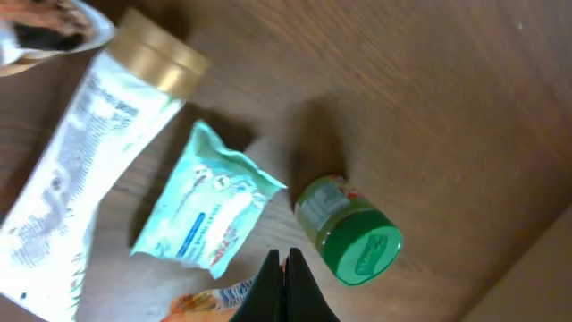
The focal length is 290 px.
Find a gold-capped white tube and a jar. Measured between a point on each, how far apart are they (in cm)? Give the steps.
Gold-capped white tube: pixel (85, 180), depth ≈ 15.3 cm
Jar: pixel (354, 234), depth ≈ 22.7 cm
Offset in the image plane ≈ 16.7 cm
Depth offset = 22.7 - 15.3 = 7.4 cm
Straight-line distance = √(offset in the image plane² + depth offset²) = √(16.7² + 7.4²) = 18.3 cm
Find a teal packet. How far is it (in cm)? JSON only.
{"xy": [210, 214], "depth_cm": 21.3}
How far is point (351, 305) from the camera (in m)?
0.444
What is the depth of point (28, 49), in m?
0.137
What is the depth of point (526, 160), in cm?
45.7
